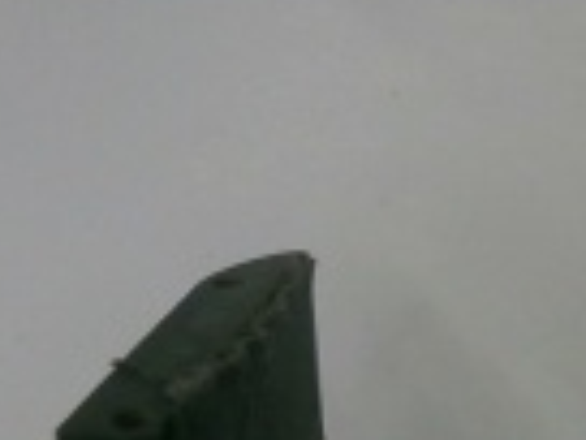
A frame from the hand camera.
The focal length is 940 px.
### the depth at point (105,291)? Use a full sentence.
From the viewpoint of this photo, point (105,291) is 13.7 centimeters away.

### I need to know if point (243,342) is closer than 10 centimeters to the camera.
Yes.

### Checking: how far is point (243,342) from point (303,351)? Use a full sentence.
Point (303,351) lies at a distance from point (243,342) of about 1.3 centimeters.

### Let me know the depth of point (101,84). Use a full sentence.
From the look of it, point (101,84) is 15.7 centimeters from the camera.

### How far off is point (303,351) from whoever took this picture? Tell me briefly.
From the lens, point (303,351) is about 9.2 centimeters away.

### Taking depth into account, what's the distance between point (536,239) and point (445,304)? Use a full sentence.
A string stretched from point (536,239) to point (445,304) would measure 1.6 centimeters.

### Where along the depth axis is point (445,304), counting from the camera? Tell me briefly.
The z-distance from the camera to point (445,304) is 12.6 centimeters.

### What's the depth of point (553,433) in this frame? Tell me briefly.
The camera sees point (553,433) at a depth of 11.4 centimeters.

